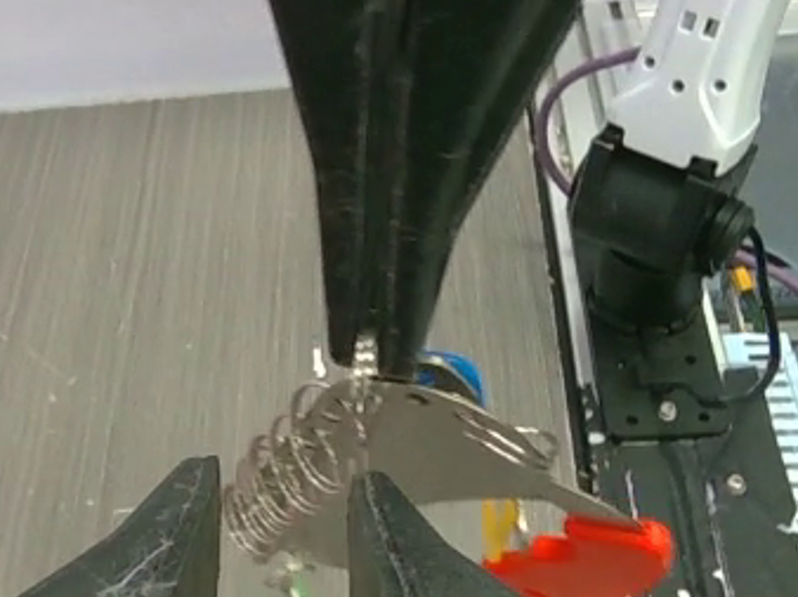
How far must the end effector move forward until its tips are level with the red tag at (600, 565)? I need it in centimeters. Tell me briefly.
Around 1.0 centimeters forward.
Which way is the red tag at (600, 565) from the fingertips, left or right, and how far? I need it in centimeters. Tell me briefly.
Close to 6.7 centimeters right.
